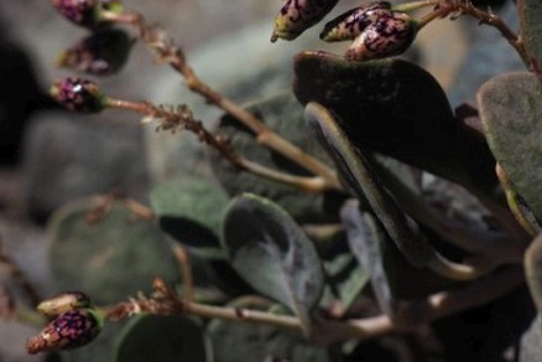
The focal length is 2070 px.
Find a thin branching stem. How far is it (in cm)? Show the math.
Position in the image: (230, 107)
Edges: (119, 13), (339, 189)
Size in the image = sqrt((339 - 119)^2 + (189 - 13)^2) = 282 px
Actual size ≈ 3.9 cm
Distance = focal length * actual size / size in the image = 2070 * 3.9 / 282 = 28.6 cm
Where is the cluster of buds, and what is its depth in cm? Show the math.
Position in the image: (373, 31)
Edges: (321, 34), (418, 29)
Size in the image = sqrt((418 - 321)^2 + (34 - 29)^2) = 97 px
Actual size ≈ 1.2 cm
Distance = focal length * actual size / size in the image = 2070 * 1.2 / 97 = 25.6 cm
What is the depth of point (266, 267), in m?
0.280
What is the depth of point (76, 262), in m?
0.323
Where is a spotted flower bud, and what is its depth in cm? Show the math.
Position in the image: (67, 331)
Edges: (26, 348), (102, 316)
Size in the image = sqrt((102 - 26)^2 + (348 - 316)^2) = 82 px
Actual size ≈ 1.0 cm
Distance = focal length * actual size / size in the image = 2070 * 1.0 / 82 = 25.2 cm
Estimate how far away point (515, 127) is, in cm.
24.8
